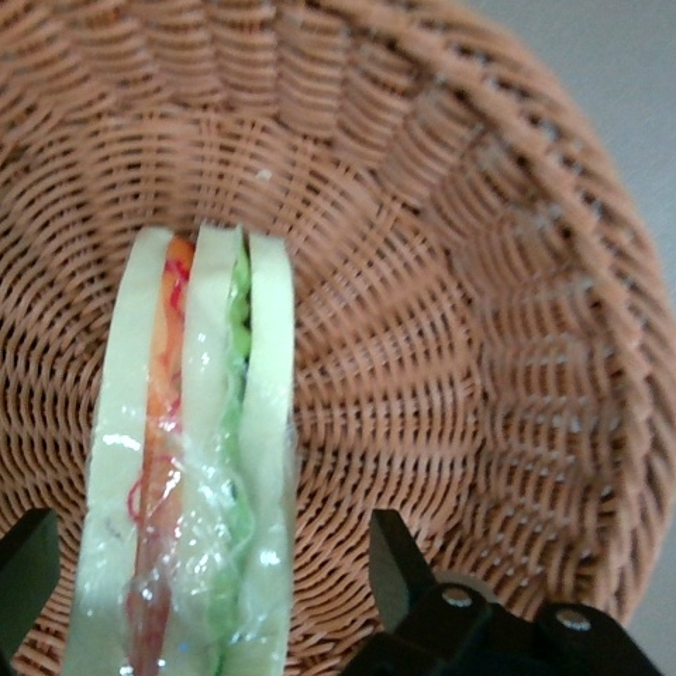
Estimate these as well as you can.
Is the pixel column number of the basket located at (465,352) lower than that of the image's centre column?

no

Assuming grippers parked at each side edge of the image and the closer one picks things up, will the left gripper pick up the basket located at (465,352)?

no

